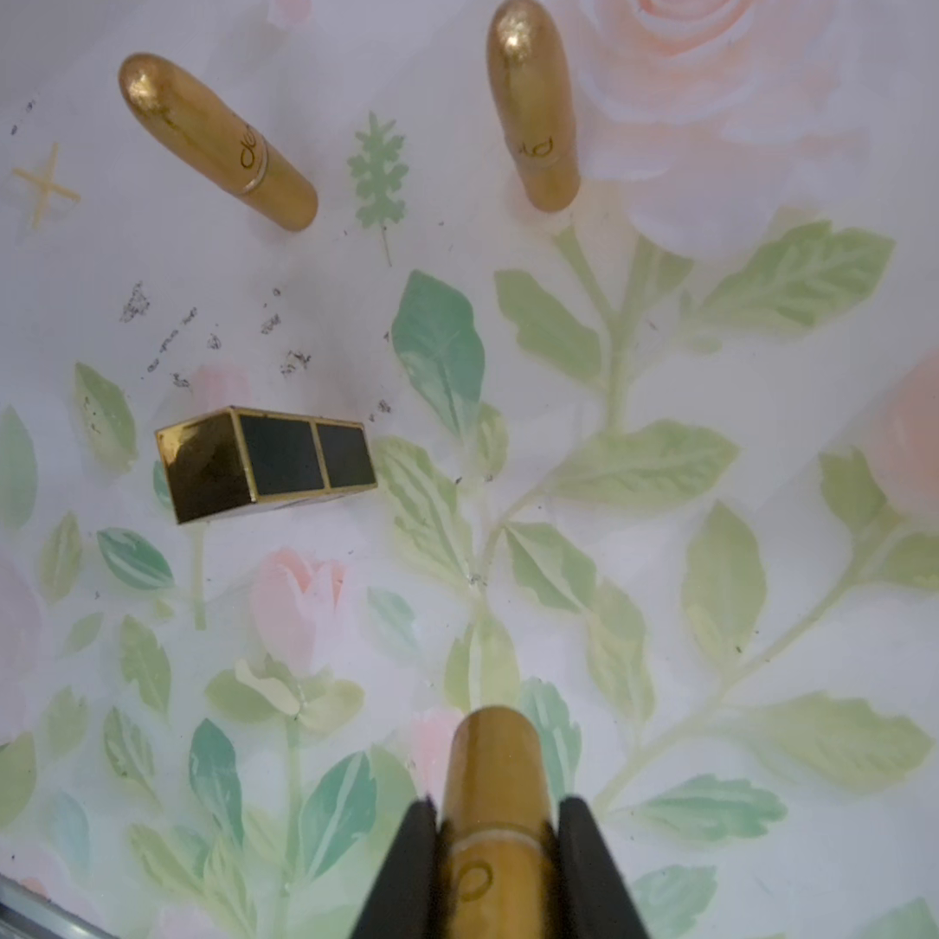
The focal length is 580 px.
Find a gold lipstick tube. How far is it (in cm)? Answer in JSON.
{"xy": [172, 102], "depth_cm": 14.5}
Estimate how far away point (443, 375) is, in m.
0.205
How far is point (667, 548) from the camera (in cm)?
19.4
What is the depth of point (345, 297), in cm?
21.1
